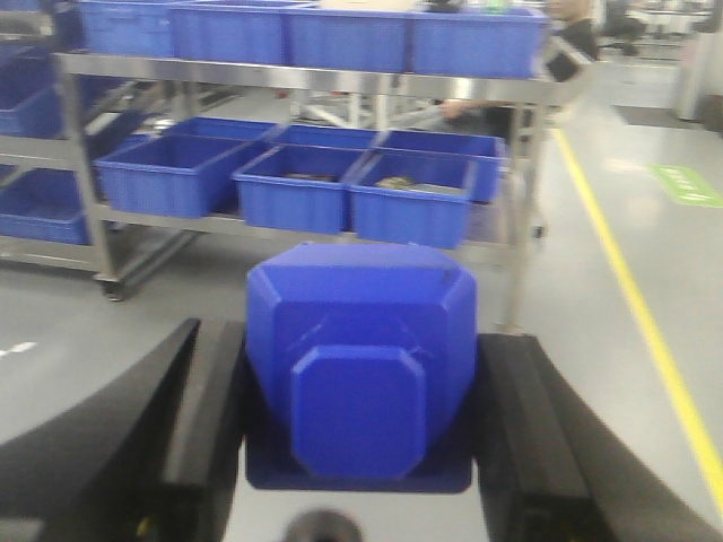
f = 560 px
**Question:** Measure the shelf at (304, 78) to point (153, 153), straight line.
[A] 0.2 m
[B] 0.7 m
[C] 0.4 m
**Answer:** [B]

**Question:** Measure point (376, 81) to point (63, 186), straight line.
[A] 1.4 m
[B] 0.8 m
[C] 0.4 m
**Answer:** [A]

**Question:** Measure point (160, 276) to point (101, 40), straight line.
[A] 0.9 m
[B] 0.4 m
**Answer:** [A]

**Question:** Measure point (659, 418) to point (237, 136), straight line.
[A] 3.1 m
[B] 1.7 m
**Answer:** [B]

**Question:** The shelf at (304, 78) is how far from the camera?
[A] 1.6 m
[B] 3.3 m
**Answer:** [A]

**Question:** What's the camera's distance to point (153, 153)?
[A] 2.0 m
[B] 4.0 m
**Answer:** [A]

